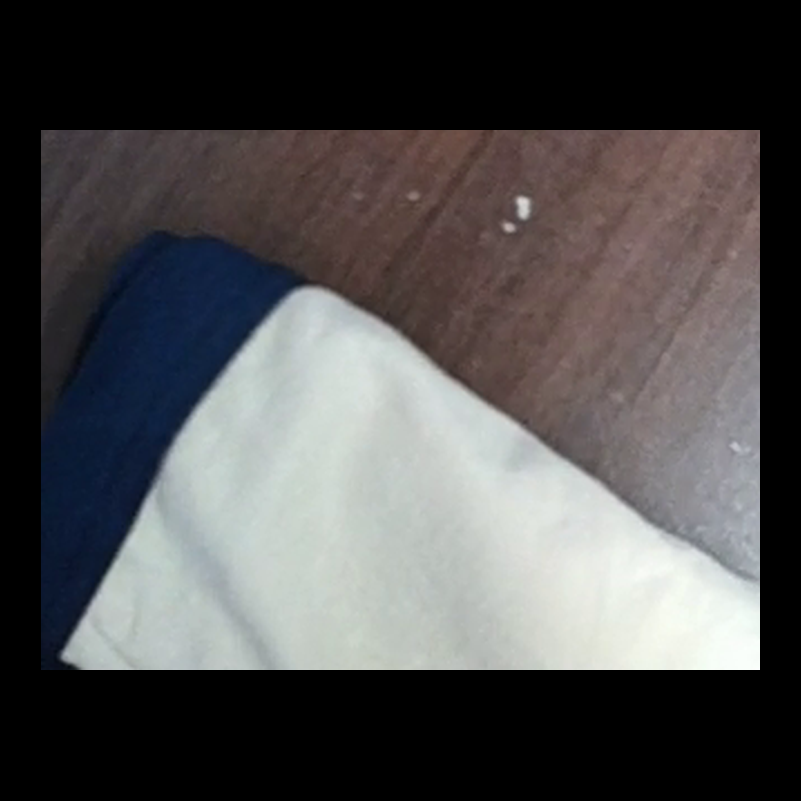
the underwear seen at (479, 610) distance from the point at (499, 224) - 5.2 centimeters.
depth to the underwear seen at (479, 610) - 7.7 centimeters.
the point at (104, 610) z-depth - 7.7 centimeters.
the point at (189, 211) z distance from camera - 10.0 centimeters.
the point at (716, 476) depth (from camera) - 10.0 centimeters.
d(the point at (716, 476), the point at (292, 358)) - 6.2 centimeters.
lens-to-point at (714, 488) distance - 10.0 centimeters.
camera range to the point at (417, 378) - 7.9 centimeters.
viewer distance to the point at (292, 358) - 7.8 centimeters.
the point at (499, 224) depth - 10.0 centimeters.
